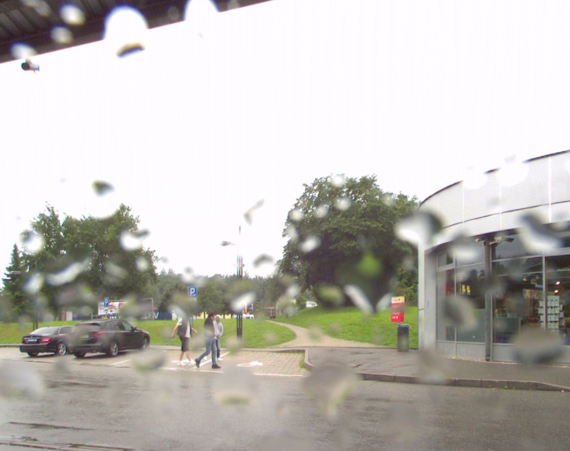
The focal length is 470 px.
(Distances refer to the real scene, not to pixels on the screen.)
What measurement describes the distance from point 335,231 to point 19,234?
36.6 meters

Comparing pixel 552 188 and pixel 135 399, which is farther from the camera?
pixel 552 188

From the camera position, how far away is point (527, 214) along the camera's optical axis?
43.3 ft

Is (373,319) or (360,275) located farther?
(360,275)

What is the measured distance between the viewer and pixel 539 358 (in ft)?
41.3

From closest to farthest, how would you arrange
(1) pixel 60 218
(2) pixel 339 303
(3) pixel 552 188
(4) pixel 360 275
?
(3) pixel 552 188, (4) pixel 360 275, (2) pixel 339 303, (1) pixel 60 218

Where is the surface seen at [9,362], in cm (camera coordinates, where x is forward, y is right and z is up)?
(1794, -1114, -538)

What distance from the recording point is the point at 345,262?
44.7m

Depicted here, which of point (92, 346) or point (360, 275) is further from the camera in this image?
point (360, 275)

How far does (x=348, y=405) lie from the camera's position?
7.63m

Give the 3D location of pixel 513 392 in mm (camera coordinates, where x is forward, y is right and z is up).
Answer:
(8916, 4411, -3174)

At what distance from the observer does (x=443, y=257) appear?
1729cm

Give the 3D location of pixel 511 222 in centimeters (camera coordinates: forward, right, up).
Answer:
(1349, 621, 0)

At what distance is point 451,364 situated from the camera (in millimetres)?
12343

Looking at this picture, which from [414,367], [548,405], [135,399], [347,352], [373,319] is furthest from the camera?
[373,319]

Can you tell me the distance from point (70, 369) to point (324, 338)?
42.4 ft

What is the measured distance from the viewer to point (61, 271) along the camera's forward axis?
57204 millimetres

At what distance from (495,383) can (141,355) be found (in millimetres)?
14774

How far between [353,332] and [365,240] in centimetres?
1707

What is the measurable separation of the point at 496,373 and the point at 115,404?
814cm

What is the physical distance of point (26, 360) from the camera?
19.4 m

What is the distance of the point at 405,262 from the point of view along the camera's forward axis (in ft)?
140

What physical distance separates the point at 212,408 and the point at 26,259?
171 ft
